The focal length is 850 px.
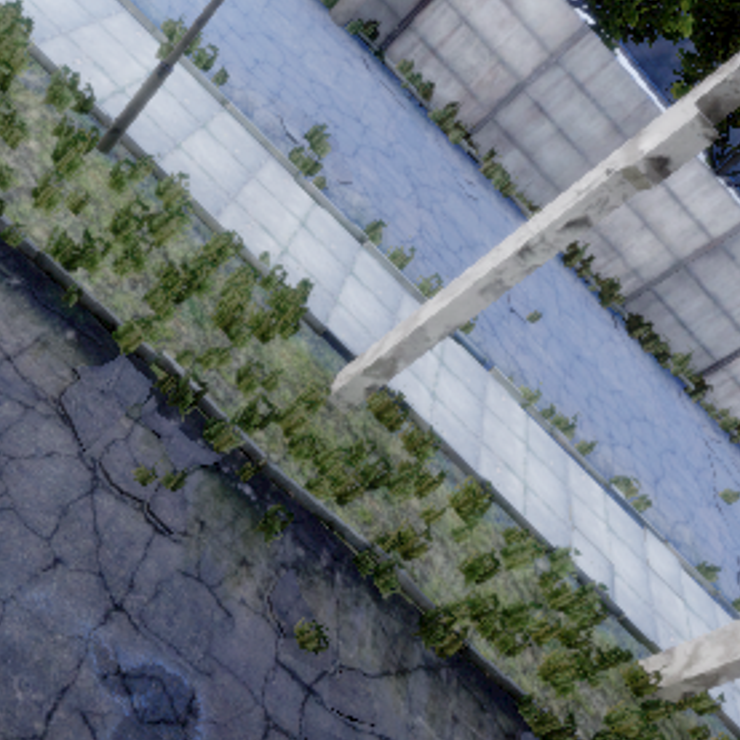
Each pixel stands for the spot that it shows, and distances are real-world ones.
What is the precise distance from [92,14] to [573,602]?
10254 mm

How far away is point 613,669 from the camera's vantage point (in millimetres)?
11742

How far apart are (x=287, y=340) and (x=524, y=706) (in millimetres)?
4954

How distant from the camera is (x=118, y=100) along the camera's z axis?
1082cm

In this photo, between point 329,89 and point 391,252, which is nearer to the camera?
point 391,252

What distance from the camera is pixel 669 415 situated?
2118 cm

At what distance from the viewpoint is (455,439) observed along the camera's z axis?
40.2 ft

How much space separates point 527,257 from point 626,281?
1506cm

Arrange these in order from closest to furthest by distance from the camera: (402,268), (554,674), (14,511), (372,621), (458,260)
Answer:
(14,511), (372,621), (554,674), (402,268), (458,260)

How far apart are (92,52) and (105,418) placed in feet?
19.8

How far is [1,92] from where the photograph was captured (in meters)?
8.80

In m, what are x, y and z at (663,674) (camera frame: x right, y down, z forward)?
(3.87, 4.10, 11.96)

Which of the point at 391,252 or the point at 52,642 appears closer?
the point at 52,642

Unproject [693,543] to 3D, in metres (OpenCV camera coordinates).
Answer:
(6.02, 3.32, 17.06)

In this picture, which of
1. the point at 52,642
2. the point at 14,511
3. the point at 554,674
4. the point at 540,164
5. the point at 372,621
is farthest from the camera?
the point at 540,164

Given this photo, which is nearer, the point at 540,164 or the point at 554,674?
the point at 554,674

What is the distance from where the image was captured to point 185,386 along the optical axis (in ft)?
26.7

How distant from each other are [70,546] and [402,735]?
12.0 feet

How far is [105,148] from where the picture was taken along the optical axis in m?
9.77

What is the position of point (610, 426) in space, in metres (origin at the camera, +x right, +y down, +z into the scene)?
(4.62, 1.13, 17.56)

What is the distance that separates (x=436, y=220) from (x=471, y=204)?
104 inches

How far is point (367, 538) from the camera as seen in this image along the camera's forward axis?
9.31m

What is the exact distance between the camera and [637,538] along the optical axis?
1512 cm
